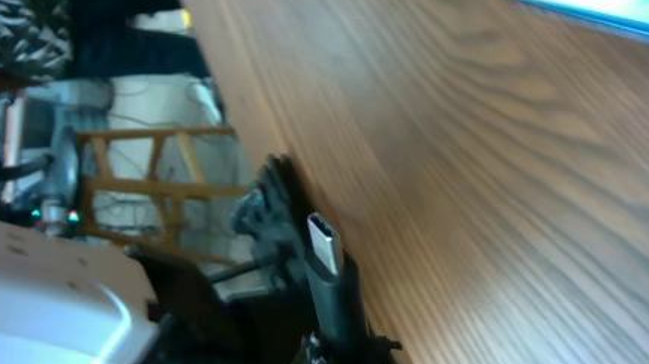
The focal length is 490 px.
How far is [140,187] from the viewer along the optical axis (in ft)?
7.174

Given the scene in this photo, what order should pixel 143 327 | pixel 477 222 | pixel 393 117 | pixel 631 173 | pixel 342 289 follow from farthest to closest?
pixel 393 117 > pixel 477 222 > pixel 143 327 > pixel 631 173 > pixel 342 289

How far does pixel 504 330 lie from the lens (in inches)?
10.30

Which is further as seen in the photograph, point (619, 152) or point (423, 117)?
point (423, 117)

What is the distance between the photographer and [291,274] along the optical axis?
1.269 feet

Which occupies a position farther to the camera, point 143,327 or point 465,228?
point 465,228

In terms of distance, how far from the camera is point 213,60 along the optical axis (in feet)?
1.937

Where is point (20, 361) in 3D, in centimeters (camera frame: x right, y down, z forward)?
(-13.4, 8.0, 22.3)

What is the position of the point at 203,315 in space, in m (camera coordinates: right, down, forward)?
(-0.065, 0.073, 0.268)

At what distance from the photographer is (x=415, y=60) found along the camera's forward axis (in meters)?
0.323

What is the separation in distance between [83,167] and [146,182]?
32.2 cm

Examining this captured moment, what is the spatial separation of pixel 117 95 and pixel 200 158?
168.8cm

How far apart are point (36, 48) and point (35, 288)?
1.484 meters

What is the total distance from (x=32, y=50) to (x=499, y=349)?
157.5 centimetres

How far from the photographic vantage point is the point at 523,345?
252 mm

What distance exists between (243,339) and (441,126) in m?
0.177

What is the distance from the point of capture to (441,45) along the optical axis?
0.999ft

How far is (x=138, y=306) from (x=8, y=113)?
8.344ft

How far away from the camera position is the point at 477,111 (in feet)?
0.923

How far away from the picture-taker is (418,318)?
31.2cm

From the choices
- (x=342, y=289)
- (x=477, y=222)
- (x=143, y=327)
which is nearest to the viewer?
(x=342, y=289)

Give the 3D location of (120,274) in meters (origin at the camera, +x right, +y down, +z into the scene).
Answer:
(-0.104, 0.048, 0.257)

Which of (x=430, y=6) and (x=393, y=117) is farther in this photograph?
(x=393, y=117)
